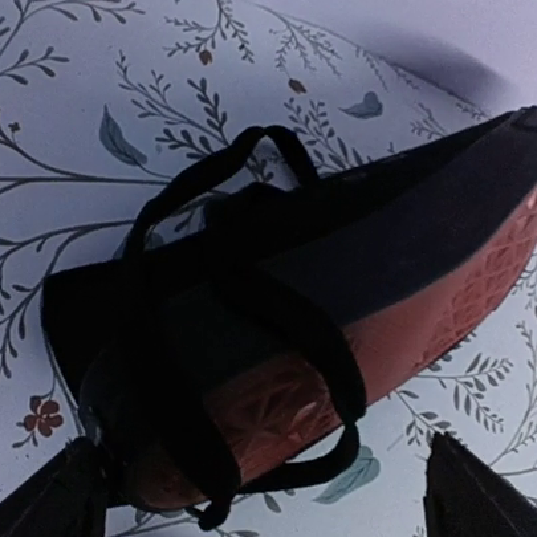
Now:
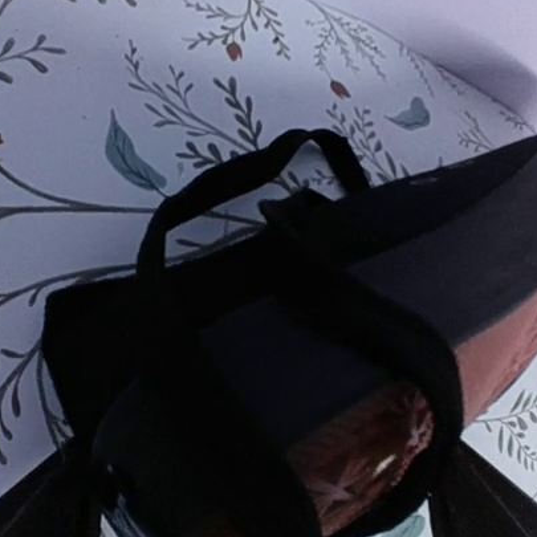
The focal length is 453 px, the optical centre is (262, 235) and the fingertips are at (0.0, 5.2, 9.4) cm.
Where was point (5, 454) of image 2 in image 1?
[11, 369]
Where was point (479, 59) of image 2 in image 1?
[433, 57]
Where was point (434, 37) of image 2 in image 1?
[389, 40]
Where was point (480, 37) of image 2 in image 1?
[433, 39]
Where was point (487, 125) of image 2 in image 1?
[441, 115]
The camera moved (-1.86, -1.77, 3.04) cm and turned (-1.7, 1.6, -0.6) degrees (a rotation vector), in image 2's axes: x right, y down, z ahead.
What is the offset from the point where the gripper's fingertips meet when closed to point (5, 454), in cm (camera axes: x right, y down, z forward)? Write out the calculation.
In image 1: (11, 369)
Lens distortion: too large to triangulate
Depth ≈ 9.3 cm
Right of the camera ≈ -6.5 cm
Down from the camera ≈ 5.6 cm
From the fingertips = (right, down, depth) - fingertips = (-6.5, 5.6, 9.3) - (0.0, 5.2, 9.4) = (-6.5, 0.4, -0.1) cm
Would the fingertips close on that exact spot? no
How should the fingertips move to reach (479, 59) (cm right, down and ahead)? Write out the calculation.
In image 1: (433, 57)
Lens distortion: too large to triangulate
Depth ≈ 19.6 cm
Right of the camera ≈ 10.8 cm
Down from the camera ≈ -8.8 cm
From the fingertips = (right, down, depth) - fingertips = (10.8, -8.8, 19.6) - (0.0, 5.2, 9.4) = (10.8, -14.0, 10.2) cm
Would the fingertips close on that exact spot? no
